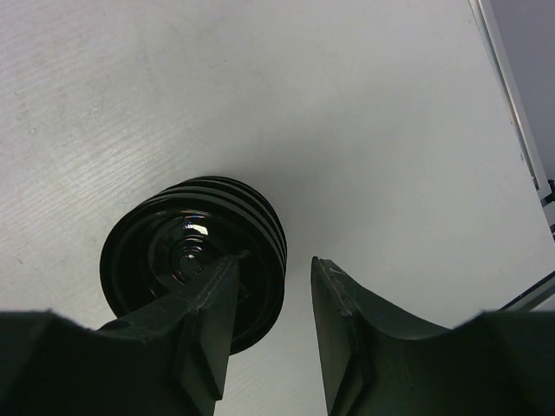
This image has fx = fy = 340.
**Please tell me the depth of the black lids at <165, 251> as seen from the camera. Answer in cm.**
16.3 cm

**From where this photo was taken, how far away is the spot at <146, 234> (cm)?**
15.7 cm

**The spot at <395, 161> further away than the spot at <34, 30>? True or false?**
true

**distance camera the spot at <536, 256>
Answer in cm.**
29.9 cm

